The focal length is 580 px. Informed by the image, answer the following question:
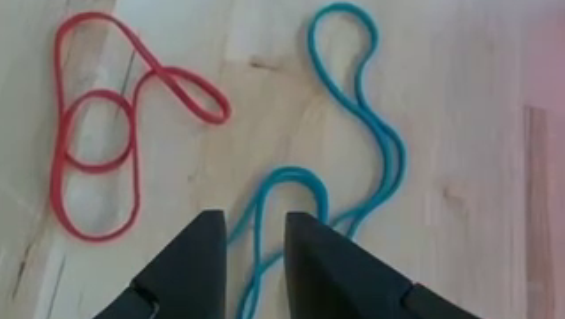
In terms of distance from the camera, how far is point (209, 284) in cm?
7.5

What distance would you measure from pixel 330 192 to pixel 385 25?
7.9cm

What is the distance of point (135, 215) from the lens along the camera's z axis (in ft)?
0.645

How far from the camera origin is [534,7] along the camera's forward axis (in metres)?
0.277

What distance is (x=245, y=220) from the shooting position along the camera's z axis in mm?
207

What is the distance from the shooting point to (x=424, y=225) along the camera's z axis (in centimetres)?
22.9

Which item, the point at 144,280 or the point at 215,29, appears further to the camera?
the point at 215,29

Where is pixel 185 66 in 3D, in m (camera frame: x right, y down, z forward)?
(-0.038, -0.036, 0.219)

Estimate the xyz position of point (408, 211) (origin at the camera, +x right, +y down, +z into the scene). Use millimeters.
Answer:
(47, 20, 229)

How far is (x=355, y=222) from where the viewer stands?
0.220 metres

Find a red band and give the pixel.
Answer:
(100,119)

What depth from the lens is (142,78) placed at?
0.209 meters

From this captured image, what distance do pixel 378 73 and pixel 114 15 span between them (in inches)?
4.29

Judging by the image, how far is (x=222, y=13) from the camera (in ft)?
0.754

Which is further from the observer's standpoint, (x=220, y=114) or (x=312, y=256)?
(x=220, y=114)

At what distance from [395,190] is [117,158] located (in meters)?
0.106

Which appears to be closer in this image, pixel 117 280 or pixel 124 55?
pixel 117 280

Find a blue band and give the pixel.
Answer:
[399,158]
